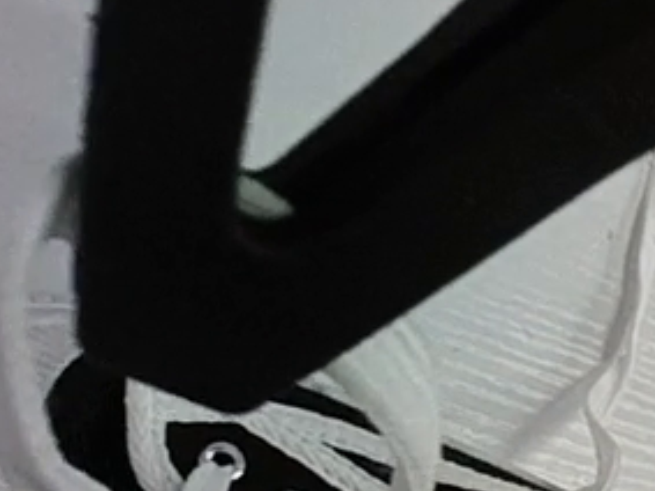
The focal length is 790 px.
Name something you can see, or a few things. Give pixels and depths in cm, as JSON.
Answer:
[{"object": "black bracket", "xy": [221, 105], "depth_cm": 4.5}]

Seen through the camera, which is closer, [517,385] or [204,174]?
[204,174]

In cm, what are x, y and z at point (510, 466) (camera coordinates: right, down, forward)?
(4.7, 5.9, 19.8)

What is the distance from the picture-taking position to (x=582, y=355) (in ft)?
0.706

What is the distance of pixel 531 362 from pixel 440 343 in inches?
1.05

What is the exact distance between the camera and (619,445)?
20.6 cm

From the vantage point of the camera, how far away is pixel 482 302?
0.215 meters

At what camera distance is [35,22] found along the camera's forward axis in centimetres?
22.1

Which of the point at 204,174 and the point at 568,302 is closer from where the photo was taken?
the point at 204,174

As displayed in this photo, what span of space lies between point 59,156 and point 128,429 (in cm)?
9.4

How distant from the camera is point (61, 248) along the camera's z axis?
19.7cm

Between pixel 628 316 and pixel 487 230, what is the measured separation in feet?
0.620

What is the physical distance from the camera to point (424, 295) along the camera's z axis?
0.055 metres

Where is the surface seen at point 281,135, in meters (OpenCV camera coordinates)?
(-0.013, -0.031, 0.223)

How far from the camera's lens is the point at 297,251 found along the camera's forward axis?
5.2 centimetres

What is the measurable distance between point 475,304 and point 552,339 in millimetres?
25

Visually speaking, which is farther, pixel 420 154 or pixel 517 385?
pixel 517 385

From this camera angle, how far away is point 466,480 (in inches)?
5.76
